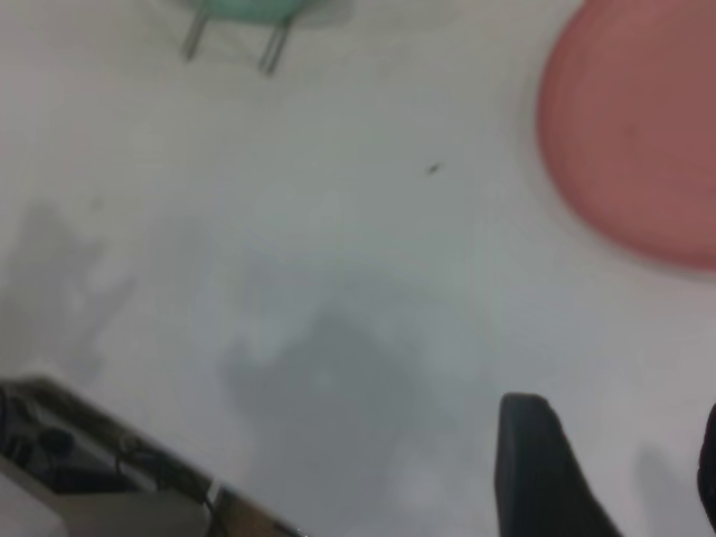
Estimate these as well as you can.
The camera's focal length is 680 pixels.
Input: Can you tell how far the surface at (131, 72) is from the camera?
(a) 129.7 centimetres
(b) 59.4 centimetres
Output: (b)
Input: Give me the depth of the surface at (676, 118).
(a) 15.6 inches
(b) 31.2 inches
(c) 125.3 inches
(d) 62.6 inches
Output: (a)
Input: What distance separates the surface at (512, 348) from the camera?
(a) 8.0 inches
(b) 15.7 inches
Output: (b)
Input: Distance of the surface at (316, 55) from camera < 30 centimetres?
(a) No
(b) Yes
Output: (a)
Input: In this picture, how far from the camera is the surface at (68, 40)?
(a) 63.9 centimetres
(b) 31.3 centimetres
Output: (a)
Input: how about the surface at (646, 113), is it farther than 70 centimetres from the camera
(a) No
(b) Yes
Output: (a)
